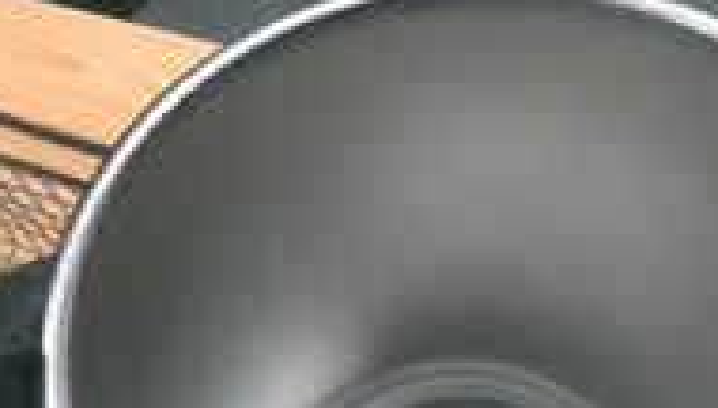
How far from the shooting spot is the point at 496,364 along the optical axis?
0.112m

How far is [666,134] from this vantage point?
8.9 cm

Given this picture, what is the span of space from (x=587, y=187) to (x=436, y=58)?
0.92 inches

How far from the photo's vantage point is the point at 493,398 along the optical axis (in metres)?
0.114

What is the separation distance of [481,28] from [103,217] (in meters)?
0.044

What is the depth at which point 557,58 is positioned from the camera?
9.0cm

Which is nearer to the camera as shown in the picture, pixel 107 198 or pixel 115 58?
pixel 107 198

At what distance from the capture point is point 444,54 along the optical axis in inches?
3.57

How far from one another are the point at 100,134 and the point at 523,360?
1.085ft

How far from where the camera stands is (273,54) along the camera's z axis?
0.278 ft

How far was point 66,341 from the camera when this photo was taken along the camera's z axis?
0.226 ft

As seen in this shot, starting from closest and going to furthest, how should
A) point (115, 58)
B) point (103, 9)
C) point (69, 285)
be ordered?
point (69, 285)
point (115, 58)
point (103, 9)

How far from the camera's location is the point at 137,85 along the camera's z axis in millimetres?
422

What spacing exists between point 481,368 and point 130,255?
55 mm

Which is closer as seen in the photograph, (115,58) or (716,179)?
(716,179)

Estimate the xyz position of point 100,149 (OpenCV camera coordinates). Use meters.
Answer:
(-0.120, -0.025, 0.394)

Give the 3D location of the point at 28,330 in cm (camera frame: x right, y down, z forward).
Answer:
(-2.8, 1.1, 7.1)

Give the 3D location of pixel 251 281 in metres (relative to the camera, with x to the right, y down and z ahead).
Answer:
(-0.012, 0.009, 0.093)

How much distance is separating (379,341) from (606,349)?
0.029 meters

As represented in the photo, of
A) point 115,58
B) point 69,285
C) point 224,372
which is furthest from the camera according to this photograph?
point 115,58

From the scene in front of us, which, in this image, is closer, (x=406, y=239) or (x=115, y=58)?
(x=406, y=239)

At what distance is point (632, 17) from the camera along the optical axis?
0.085 metres
